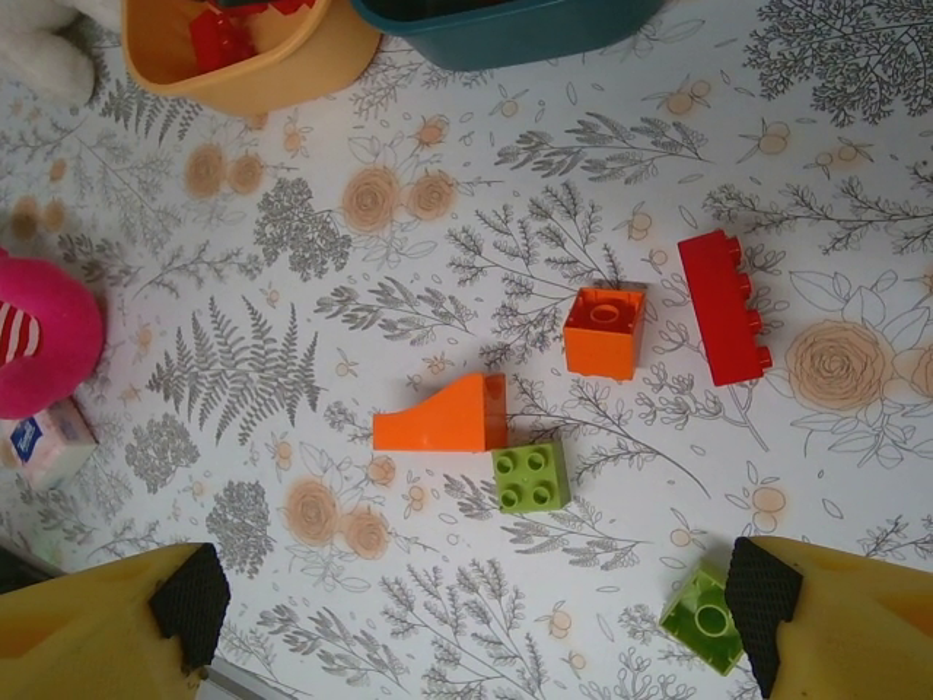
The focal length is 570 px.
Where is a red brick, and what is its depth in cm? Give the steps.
Pixel: (723, 306)
Edges: (707, 234), (745, 381)
Apparent size = √((745 - 707)² + (381 - 234)²) = 152 px
Physical size ≈ 6.3 cm
Depth = focal length × physical size / apparent size = 570 × 6.3 / 152 = 23.6 cm
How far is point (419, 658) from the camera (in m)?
0.31
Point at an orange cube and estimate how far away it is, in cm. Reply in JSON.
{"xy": [604, 331], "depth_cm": 25.3}
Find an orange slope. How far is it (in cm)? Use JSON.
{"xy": [438, 419], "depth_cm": 28.3}
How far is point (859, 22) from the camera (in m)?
0.25
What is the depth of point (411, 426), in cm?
28.9
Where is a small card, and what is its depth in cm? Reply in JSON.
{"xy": [59, 445], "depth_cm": 41.1}
